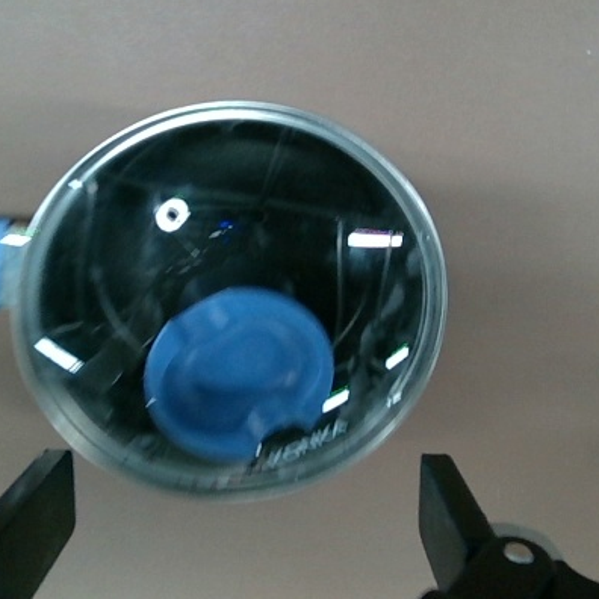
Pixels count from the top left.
**Am I, at my fingertips, closer than 12 centimetres to the pot near [236, 295]? Write 1 for yes and 0 for no.**
1

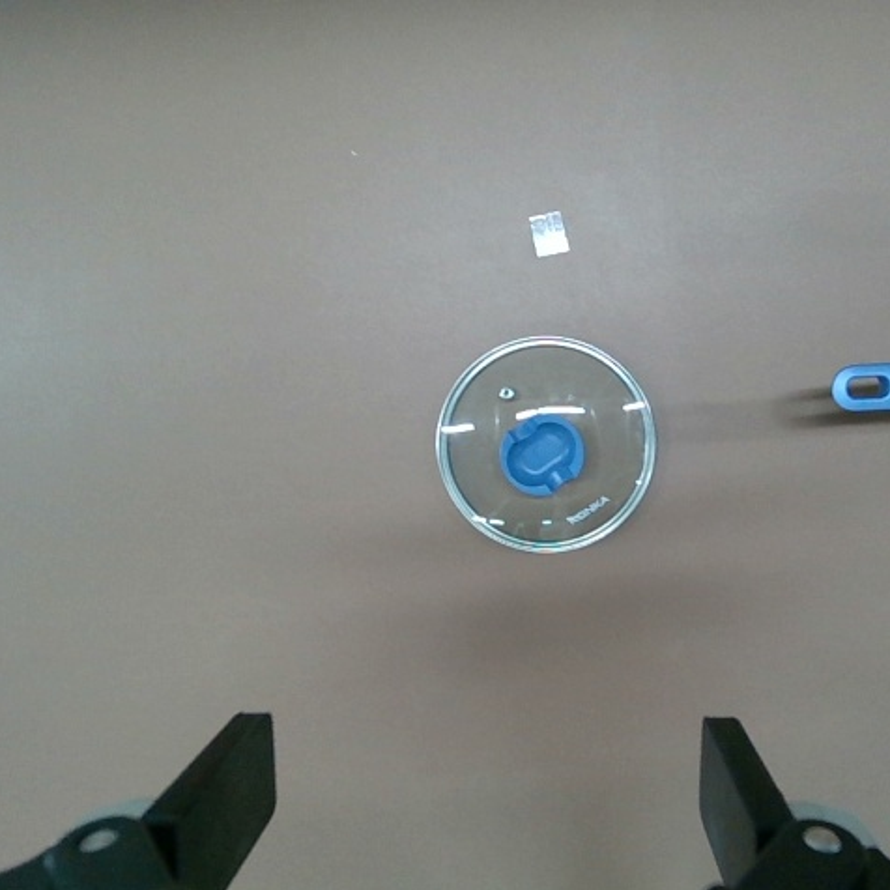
**Am I, at my fingertips, closer than 100 centimetres to the small pale tag near [546, 230]? Write 1 for yes and 0 for no.**
1

